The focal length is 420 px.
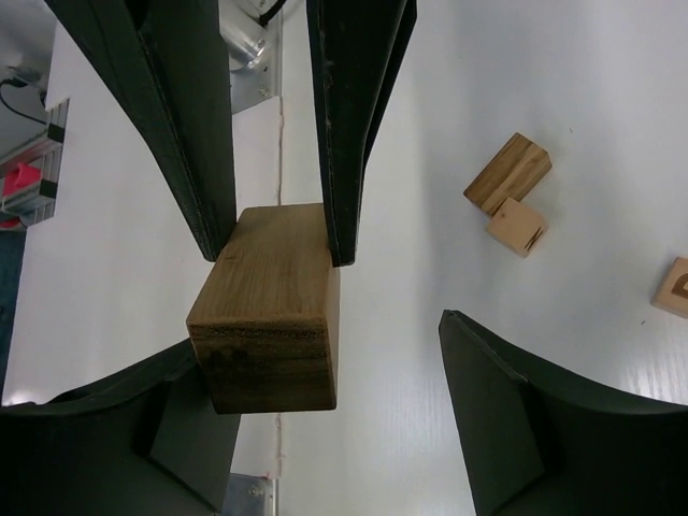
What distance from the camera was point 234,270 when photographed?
104 millimetres

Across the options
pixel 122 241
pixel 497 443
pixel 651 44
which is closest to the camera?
pixel 497 443

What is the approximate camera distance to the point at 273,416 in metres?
0.41

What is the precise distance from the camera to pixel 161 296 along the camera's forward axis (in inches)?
20.99

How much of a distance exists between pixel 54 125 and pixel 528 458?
0.95 metres

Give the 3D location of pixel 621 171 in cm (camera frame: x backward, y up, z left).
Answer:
(-29.7, 6.5, -19.1)

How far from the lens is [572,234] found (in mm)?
306

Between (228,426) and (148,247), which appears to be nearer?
(228,426)

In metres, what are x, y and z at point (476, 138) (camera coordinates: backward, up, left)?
(-0.357, 0.106, -0.106)

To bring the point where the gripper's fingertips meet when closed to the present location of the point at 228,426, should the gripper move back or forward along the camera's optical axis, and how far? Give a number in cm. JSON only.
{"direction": "back", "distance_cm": 2.5}

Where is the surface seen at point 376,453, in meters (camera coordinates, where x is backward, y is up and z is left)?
(-0.354, -0.159, -0.021)

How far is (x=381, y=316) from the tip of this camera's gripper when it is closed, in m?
0.23

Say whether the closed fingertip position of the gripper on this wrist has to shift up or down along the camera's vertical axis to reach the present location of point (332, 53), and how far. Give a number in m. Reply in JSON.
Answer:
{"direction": "up", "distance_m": 0.060}

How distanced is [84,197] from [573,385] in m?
0.79

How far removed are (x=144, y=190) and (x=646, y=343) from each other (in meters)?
0.60

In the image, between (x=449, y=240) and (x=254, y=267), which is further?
(x=449, y=240)

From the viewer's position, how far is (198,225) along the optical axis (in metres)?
0.11

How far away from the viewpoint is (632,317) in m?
0.28

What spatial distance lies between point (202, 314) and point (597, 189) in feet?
1.00

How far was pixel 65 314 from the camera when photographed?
65.4cm

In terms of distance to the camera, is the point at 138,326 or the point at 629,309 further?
the point at 138,326

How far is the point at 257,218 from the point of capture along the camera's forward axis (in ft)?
0.43

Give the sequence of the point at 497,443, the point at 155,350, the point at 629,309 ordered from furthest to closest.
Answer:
the point at 155,350, the point at 629,309, the point at 497,443

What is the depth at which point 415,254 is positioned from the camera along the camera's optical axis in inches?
14.49

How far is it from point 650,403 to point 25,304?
35.59 inches

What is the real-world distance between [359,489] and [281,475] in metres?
0.09

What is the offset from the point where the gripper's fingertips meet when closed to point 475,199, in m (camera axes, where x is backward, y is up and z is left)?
(-0.169, 0.070, -0.096)
